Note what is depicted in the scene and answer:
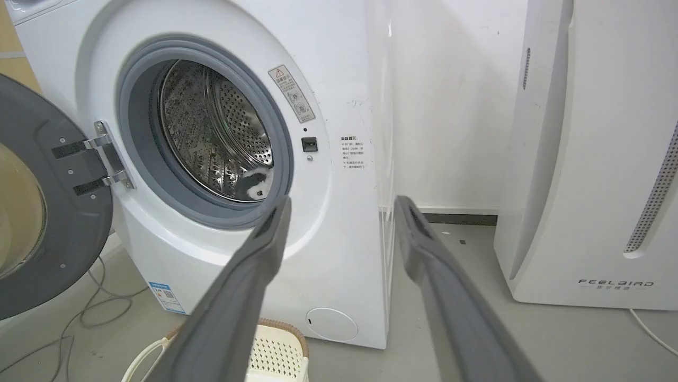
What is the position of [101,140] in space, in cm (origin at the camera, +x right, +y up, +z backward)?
(-44.4, 8.9, -47.7)

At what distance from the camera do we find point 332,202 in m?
0.408

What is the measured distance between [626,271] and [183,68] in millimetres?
988

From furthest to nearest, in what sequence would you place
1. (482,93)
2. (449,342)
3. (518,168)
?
(482,93)
(518,168)
(449,342)

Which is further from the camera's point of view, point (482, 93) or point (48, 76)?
point (482, 93)

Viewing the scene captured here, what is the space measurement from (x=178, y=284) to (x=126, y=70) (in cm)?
48.3

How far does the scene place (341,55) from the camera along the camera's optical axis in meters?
0.308

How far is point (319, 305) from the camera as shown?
0.535 m

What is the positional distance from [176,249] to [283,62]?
0.466 metres

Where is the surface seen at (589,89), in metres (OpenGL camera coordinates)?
(0.388, 0.152, -0.382)

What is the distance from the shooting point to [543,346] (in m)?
0.541

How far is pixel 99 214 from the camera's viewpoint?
495mm

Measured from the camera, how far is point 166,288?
25.96 inches

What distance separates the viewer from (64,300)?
2.763 ft

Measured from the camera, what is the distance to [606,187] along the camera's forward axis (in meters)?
0.437

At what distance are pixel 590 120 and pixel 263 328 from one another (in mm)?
682

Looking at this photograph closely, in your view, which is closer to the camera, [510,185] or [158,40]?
[158,40]

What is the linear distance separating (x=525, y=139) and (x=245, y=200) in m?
0.630

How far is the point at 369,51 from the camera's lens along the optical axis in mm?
304

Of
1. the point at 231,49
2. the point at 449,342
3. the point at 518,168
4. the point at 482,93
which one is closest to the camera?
the point at 449,342

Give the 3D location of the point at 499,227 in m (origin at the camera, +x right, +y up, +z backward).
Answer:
(0.455, -0.109, -0.724)

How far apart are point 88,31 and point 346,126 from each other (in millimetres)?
430

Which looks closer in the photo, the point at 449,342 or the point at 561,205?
the point at 449,342
